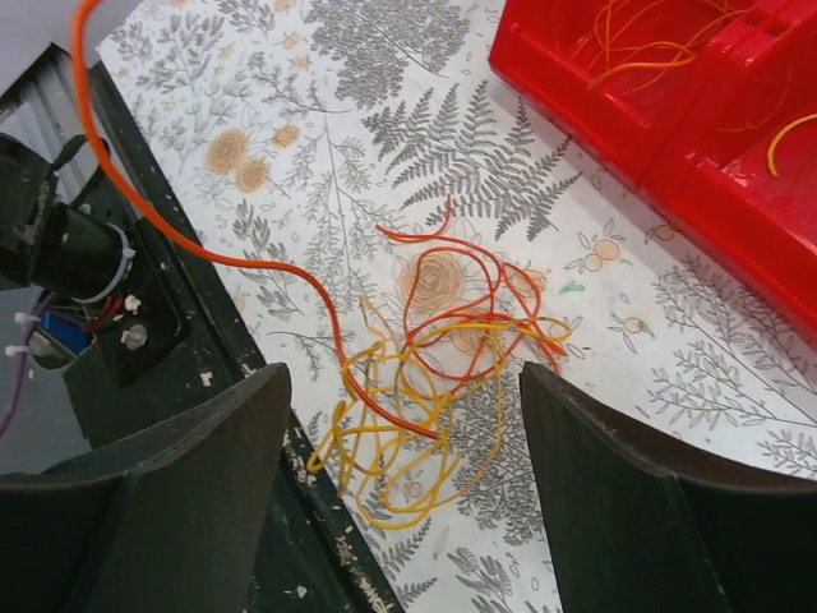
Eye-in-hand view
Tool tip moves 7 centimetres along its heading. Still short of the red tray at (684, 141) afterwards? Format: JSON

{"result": true}

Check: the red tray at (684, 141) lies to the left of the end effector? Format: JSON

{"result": false}

